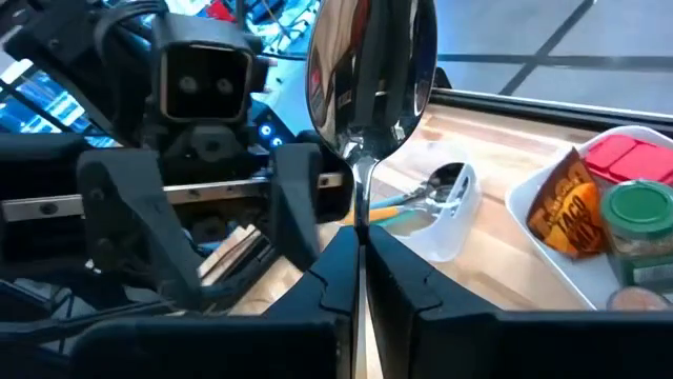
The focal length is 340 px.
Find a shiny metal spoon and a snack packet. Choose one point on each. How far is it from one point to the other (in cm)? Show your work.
Shiny metal spoon: at (372, 51), depth ~ 10.4 cm
Snack packet: at (564, 220), depth ~ 29.1 cm
Difference in the image plane ~ 19.8 cm
Depth difference = 29.1 - 10.4 = 18.7 cm
Straight-line distance = sqrt(difference in the image plane**2 + depth difference**2) = sqrt(19.8**2 + 18.7**2) = 27.2 cm
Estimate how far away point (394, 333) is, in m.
0.08
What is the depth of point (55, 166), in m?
0.15
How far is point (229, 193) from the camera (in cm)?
18.7
